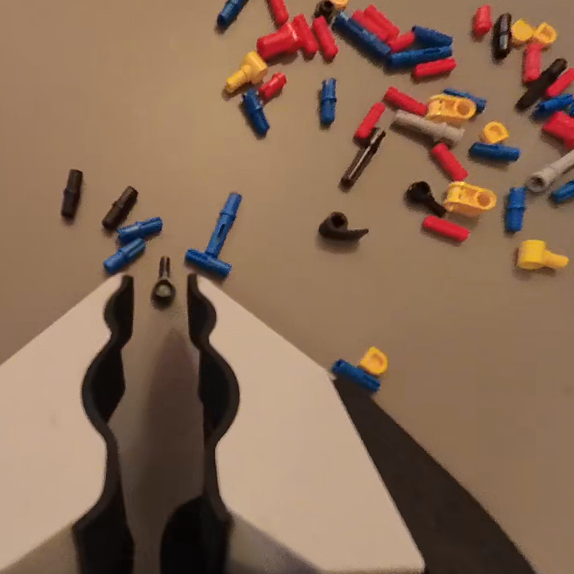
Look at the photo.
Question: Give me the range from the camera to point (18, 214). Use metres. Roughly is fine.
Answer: 0.16 m from the camera.

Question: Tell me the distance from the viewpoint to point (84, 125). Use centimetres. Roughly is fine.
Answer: The depth is 17 cm.

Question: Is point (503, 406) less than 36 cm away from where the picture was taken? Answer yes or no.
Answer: yes

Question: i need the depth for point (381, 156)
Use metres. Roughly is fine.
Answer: About 0.20 m from the camera.

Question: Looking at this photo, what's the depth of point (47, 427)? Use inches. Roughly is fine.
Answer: Looks like 3 in.

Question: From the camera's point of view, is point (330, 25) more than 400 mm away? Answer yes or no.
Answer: no

